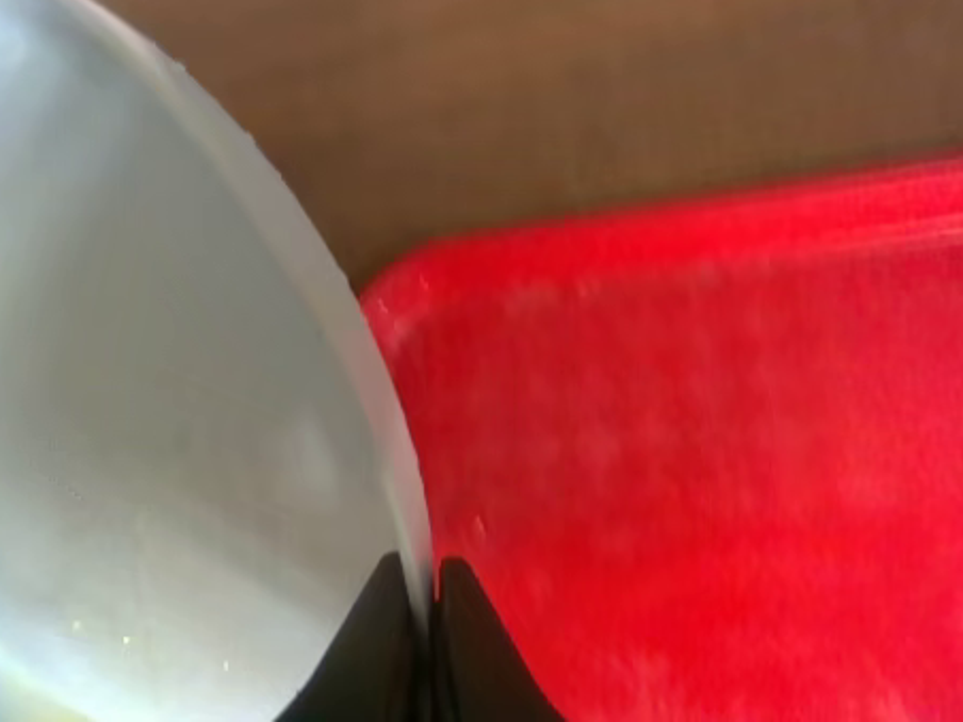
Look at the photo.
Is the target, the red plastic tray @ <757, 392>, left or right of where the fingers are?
right
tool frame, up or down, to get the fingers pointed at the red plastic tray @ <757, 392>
Down.
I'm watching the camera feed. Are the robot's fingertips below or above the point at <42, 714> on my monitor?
Above.
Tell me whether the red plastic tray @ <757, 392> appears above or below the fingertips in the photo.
Above.
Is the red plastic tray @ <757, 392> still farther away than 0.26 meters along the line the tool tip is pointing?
No.
